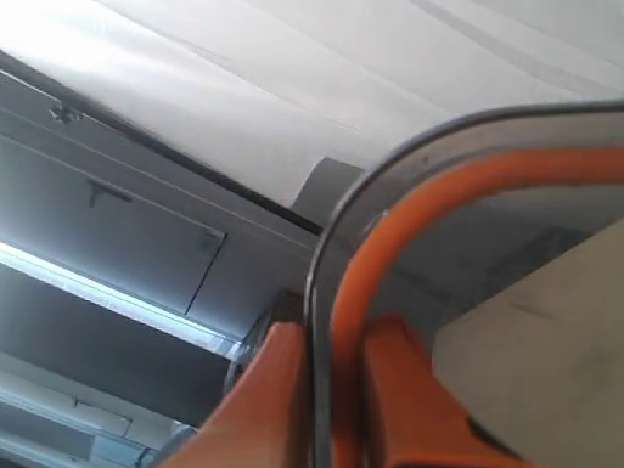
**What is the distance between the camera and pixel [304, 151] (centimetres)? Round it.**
96 centimetres

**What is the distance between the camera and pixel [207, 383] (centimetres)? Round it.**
300 centimetres

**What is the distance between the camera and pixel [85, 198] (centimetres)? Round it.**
199 centimetres

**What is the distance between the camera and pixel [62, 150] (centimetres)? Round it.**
180 centimetres

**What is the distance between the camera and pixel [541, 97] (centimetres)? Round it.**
70 centimetres

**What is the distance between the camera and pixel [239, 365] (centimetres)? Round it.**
235 centimetres

